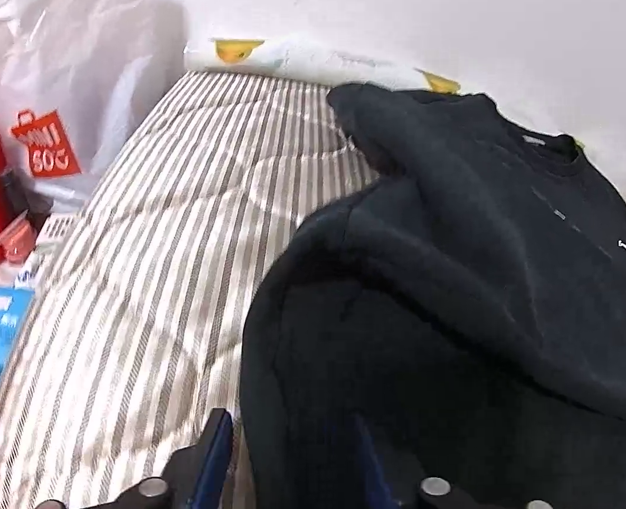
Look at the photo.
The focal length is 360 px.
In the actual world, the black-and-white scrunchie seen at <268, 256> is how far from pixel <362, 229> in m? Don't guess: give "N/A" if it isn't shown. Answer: N/A
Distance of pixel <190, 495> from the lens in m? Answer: 0.065 m.
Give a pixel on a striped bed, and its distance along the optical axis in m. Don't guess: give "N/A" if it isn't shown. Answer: <157, 282>, 0.167 m
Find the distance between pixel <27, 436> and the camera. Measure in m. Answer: 0.100 m.
